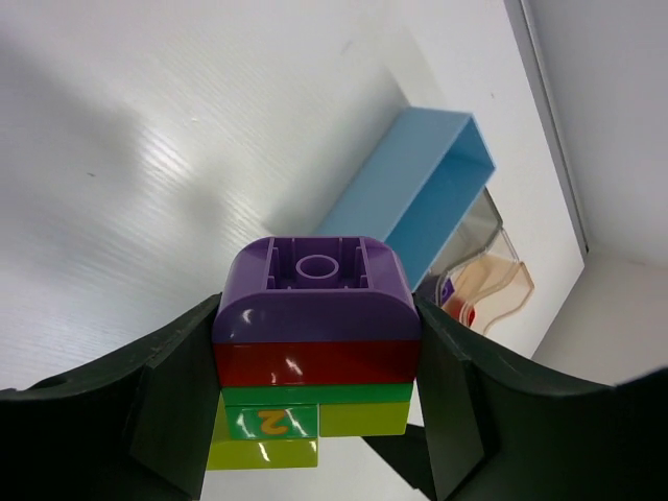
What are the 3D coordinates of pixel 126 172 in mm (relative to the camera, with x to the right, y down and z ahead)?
(-128, -48, 247)

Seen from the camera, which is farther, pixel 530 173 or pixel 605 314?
pixel 605 314

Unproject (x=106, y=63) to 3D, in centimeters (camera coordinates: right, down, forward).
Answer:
(-12.7, -10.3, 22.2)

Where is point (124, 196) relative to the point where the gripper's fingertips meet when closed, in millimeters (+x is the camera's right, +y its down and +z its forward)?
(-124, -52, 101)

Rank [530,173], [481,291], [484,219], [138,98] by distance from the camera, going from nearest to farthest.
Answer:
[138,98] → [484,219] → [481,291] → [530,173]

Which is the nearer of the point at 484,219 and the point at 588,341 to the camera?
the point at 484,219

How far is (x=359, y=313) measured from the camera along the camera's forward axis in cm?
11.9

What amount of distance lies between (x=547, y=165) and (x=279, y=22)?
47.4cm

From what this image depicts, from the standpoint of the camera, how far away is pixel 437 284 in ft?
1.446

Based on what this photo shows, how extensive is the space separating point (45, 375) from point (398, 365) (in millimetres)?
244

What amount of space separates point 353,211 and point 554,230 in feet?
1.649

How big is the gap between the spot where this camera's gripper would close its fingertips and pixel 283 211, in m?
0.190

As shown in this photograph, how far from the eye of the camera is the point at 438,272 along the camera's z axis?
475mm

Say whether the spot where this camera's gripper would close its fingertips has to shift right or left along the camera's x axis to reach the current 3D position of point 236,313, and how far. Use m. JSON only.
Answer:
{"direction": "left", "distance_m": 0.023}

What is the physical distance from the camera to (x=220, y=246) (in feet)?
0.996

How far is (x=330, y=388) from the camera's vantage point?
131 millimetres

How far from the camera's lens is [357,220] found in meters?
0.333

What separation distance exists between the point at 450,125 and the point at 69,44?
0.257 metres

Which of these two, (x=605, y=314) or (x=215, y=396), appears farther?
(x=605, y=314)

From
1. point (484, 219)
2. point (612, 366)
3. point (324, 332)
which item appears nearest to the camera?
point (324, 332)

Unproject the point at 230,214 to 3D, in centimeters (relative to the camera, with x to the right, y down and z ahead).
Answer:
(-7.9, -2.7, 30.0)

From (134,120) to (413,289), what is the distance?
0.247m

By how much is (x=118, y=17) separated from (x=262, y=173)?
0.417ft

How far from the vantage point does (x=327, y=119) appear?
0.325m

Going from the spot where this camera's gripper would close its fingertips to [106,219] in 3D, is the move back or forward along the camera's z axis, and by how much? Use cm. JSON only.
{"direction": "forward", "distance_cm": 9.9}

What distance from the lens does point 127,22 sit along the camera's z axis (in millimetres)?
221

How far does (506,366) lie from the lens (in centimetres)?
8.0
